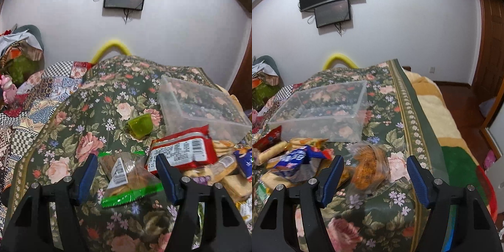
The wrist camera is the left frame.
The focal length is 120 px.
Input: need distance the green-edged pack seen at <126, 180> to pixel <166, 164>
[A] 6 cm
[B] 12 cm
Output: A
Input: Which one is closer to the lens, pixel <188, 42> or the green-edged pack seen at <126, 180>, in this image?
[A] the green-edged pack seen at <126, 180>
[B] pixel <188, 42>
Output: A
Input: Work out how far pixel <204, 61> is from the camera's viewpoint.
[A] 912 cm
[B] 126 cm
[C] 244 cm
[D] 472 cm
Output: B
Input: Under 85 cm from the camera, pixel <92, 68>?
[A] Yes
[B] No
Output: A
Input: Give the depth of pixel <220, 71> relative to the camera.
[A] 136 cm
[B] 83 cm
Output: A
Input: How far into the scene is pixel <178, 53>, counting from the camera?
[A] 57 cm
[B] 253 cm
[C] 120 cm
Output: C
Input: What's the z-distance of pixel <102, 55> from the camera?
[A] 117 cm
[B] 78 cm
Output: A
Input: how far away is pixel <166, 164> from the camera in this shot
[A] 18 cm
[B] 35 cm
[C] 9 cm
[D] 5 cm
Output: C
